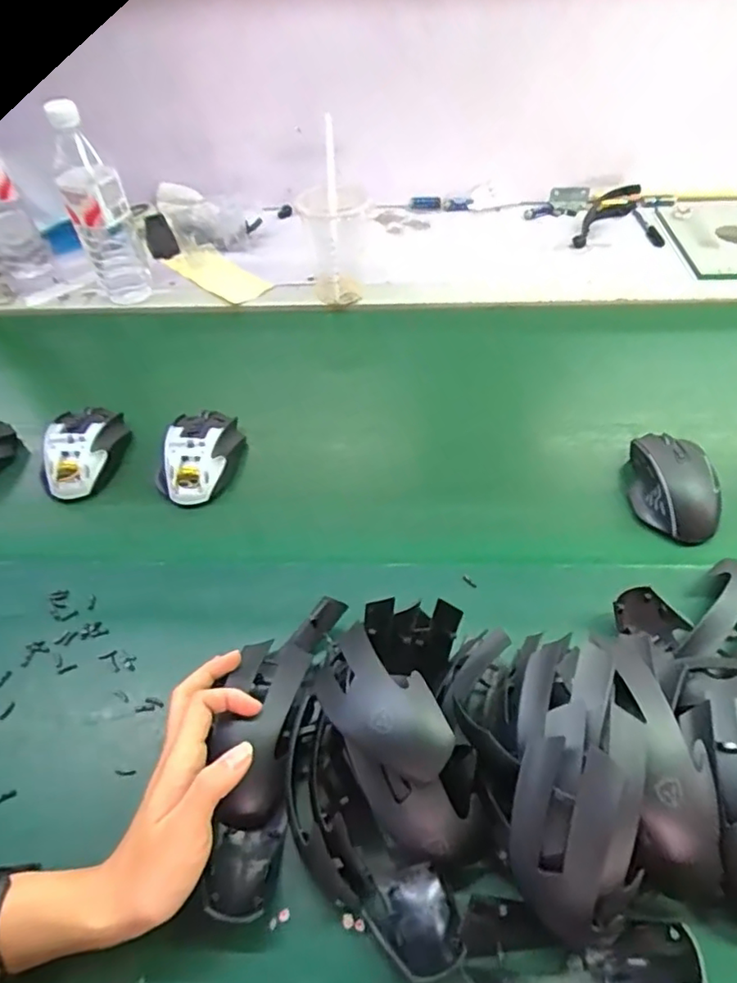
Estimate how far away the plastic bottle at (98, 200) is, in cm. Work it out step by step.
Edge pixels: (53, 99), (137, 302)
Actual span ≈ 27.4 cm
Span in pixels = √((137 - 53)² + (302 - 99)²) = 220 px
Focal length ≈ 580 px
Depth = focal length · actual span / span in pixels = 580 · 27.4 / 220 = 72.2 cm
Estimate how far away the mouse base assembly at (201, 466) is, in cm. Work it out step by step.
Edge pixels: (202, 411), (201, 505)
Actual span ≈ 9.5 cm
Span in pixels = √((202 - 201)² + (505 - 411)²) = 94 px
Depth = focal length · actual span / span in pixels = 580 · 9.5 / 94 = 58.6 cm
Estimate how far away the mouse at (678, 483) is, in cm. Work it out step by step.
Edge pixels: (671, 436), (671, 540)
Actual span ≈ 9.6 cm
Span in pixels = 540 - 436 = 104 px
Depth = focal length · actual span / span in pixels = 580 · 9.6 / 104 = 53.5 cm
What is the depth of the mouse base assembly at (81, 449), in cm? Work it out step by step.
Edge pixels: (85, 409), (84, 499)
Actual span ≈ 9.2 cm
Span in pixels = √((85 - 84)² + (499 - 409)²) = 90 px
Depth = focal length · actual span / span in pixels = 580 · 9.2 / 90 = 59.3 cm
